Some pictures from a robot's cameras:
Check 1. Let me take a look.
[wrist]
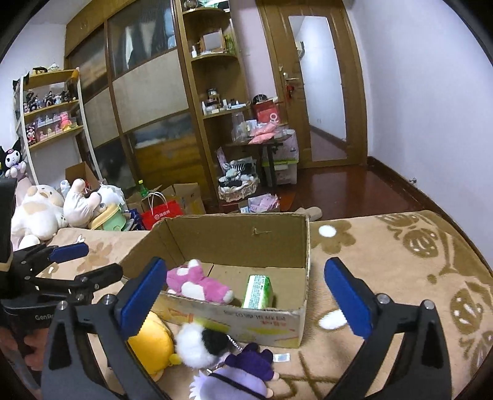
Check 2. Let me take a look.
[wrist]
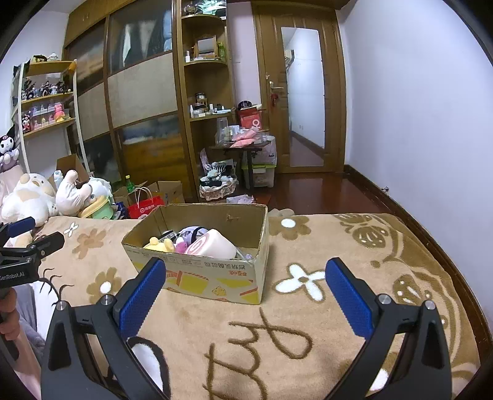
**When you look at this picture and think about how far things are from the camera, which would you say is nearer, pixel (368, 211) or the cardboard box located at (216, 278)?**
cardboard box located at (216, 278)

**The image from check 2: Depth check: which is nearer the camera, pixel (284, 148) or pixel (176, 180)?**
pixel (176, 180)

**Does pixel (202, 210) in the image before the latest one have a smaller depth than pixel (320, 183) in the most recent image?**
Yes.

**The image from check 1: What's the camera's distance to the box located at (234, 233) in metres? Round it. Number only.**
0.3

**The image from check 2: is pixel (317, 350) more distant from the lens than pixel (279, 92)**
No.

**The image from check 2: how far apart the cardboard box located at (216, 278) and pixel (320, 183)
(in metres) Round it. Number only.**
1.8

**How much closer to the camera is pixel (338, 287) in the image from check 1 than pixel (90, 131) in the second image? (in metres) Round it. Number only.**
1.1

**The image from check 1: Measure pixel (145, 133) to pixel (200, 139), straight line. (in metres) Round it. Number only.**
0.5

